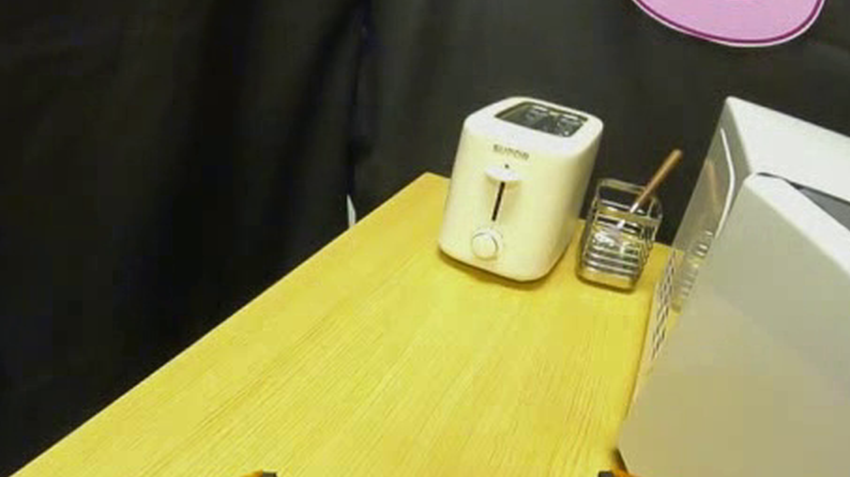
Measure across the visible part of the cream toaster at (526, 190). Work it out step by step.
True size ~ 13.3 cm
Endpoints: (453, 170), (580, 206)
Size in the image = sqrt((580 - 453)**2 + (206 - 170)**2) = 132 px
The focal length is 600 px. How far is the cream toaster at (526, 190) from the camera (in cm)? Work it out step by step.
Depth = focal length * true size / size in the image = 600 * 13.3 / 132 = 60.5 cm
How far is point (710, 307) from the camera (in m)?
0.322
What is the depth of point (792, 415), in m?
0.236
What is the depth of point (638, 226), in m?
0.631
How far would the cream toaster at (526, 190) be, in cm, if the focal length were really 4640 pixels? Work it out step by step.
Depth = focal length * true size / size in the image = 4640 * 13.3 / 132 = 467.5 cm
